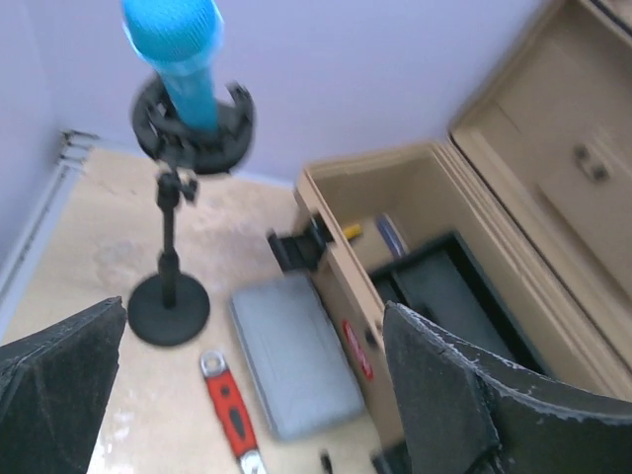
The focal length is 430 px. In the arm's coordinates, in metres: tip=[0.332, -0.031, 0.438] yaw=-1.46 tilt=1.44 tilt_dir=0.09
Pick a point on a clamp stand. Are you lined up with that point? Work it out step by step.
Clamp stand: pixel (170, 298)
Spot straight below the gripper: (197, 461)
Gap right in the image ≈ -0.056 m
Gap up in the image ≈ 0.178 m
Image right, in the arm's axes = (cos(yaw), sin(yaw)) = (cos(-1.46), sin(-1.46)) = (0.111, -0.994)
Image up, in the arm's axes = (-sin(yaw), cos(yaw)) = (0.994, 0.111)
Move = gap right × image right + gap up × image up = -0.056 × (0.111, -0.994) + 0.178 × (0.994, 0.111) = (0.171, 0.075) m
Goal = tip + move = (0.332, -0.031) + (0.171, 0.075) = (0.503, 0.044) m
Distance to move = √(0.171² + 0.075²) = 0.187 m
Lined up (within 0.02 m)? 0.187 ≥ 0.02, so no
